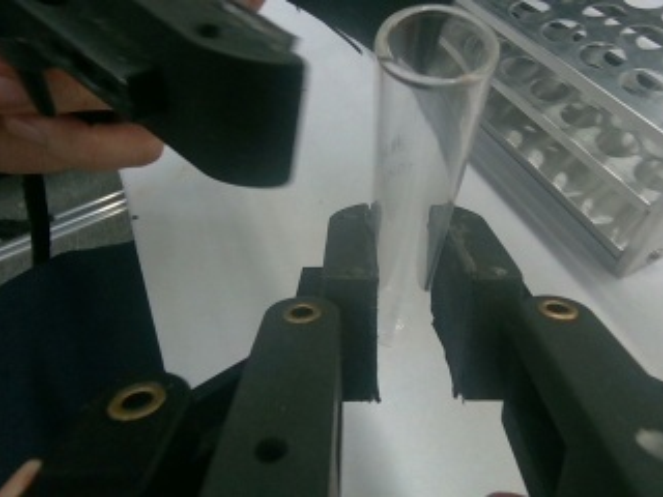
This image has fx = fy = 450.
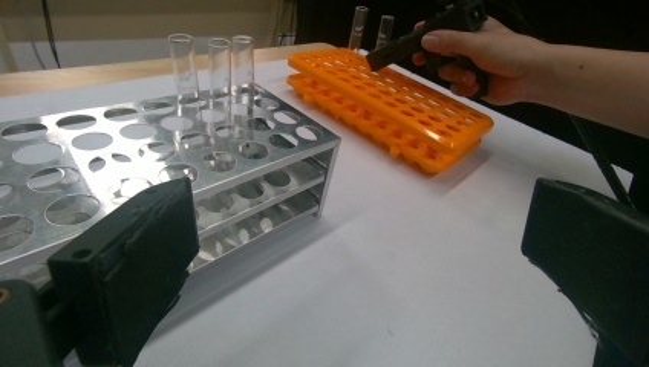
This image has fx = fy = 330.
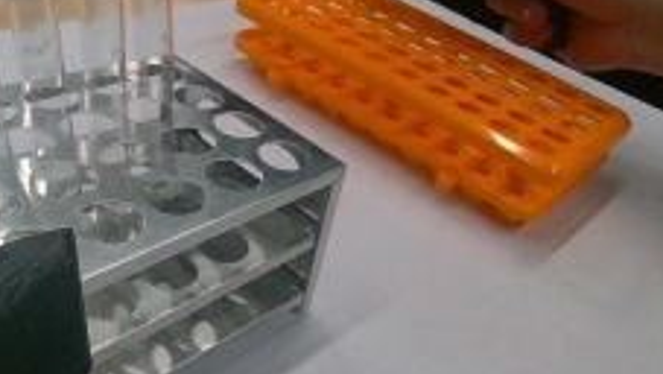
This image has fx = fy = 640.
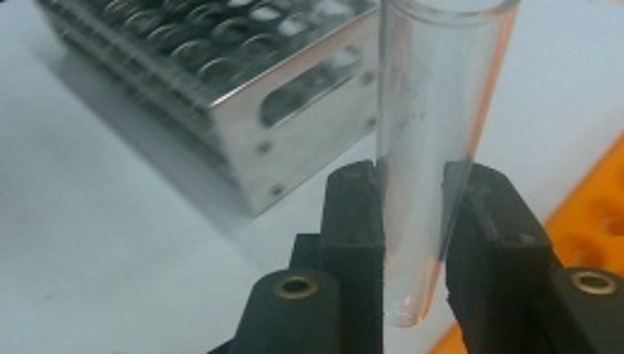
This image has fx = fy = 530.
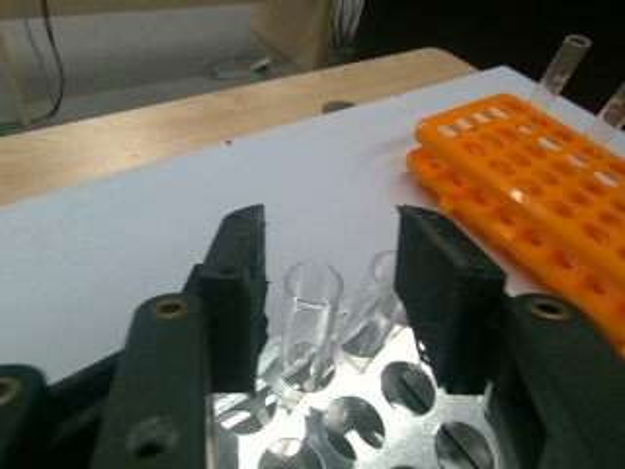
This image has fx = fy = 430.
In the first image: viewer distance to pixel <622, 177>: 0.175 m.
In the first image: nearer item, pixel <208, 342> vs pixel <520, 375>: Pixel <520, 375>.
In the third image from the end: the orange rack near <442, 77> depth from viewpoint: 0.385 m.
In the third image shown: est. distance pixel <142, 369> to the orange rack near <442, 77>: 0.255 m.
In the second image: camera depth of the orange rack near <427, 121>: 0.349 m.
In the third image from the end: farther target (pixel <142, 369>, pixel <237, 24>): Pixel <237, 24>.
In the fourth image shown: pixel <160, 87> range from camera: 0.281 m.
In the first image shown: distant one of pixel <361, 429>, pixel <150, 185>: Pixel <150, 185>.
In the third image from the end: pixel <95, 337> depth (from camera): 0.179 m.
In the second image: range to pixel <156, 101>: 0.222 m.
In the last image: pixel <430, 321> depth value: 0.088 m.
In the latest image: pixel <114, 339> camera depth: 0.206 m.
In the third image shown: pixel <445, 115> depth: 0.346 m.
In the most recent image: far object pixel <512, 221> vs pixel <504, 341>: Pixel <512, 221>.
